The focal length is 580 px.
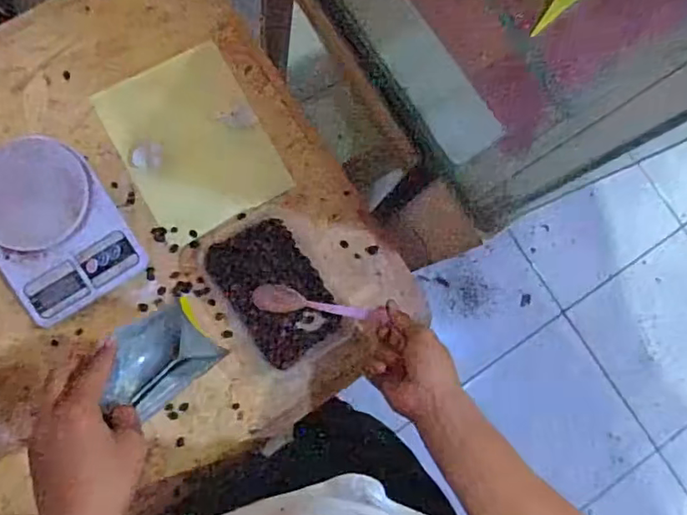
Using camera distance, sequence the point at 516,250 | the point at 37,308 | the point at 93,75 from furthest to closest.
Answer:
the point at 516,250 → the point at 93,75 → the point at 37,308

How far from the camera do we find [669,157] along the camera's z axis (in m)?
1.55

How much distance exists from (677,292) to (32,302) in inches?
59.05

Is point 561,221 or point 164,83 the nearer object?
point 164,83

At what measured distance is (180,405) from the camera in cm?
64.3

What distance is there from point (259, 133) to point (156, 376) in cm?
30.5

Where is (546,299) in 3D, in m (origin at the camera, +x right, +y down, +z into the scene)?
(0.508, 0.105, 1.494)

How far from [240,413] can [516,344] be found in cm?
102.7

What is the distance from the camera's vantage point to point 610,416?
58.84 inches

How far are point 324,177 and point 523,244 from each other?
91.4 cm

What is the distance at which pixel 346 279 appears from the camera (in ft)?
2.22

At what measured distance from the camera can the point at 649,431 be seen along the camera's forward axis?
1475 mm

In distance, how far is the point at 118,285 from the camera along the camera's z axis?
64.3cm

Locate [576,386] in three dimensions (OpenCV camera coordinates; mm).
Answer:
(588, 327, 1513)

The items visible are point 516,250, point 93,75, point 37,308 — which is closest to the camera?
point 37,308

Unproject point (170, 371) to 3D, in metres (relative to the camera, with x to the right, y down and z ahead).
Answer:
(-0.172, 0.113, 0.570)

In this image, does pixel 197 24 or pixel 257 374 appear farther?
pixel 197 24

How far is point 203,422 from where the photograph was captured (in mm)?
646

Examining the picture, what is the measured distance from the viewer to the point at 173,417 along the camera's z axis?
25.10 inches

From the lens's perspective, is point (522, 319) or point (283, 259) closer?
point (283, 259)

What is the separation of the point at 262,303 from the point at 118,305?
16.2 cm

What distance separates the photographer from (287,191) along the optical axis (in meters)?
0.69

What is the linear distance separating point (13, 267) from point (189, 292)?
0.19 meters
